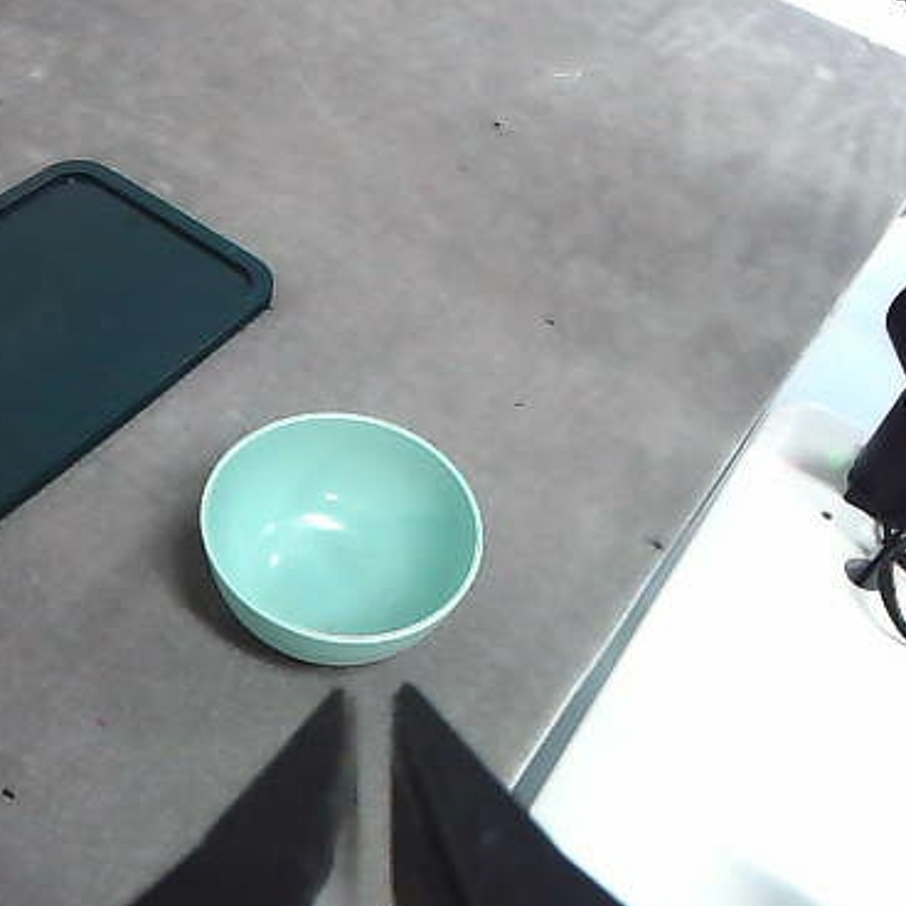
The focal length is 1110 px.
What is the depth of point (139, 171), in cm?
68.5
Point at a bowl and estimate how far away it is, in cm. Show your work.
Position in the image: (343, 530)
Edges: (205, 539), (481, 539)
Apparent size = 481 - 205 = 276 px
Actual size ≈ 11.7 cm
Depth = focal length × actual size / apparent size = 1110 × 11.7 / 276 = 47.1 cm
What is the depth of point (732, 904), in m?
0.441
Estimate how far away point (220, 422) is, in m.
0.565
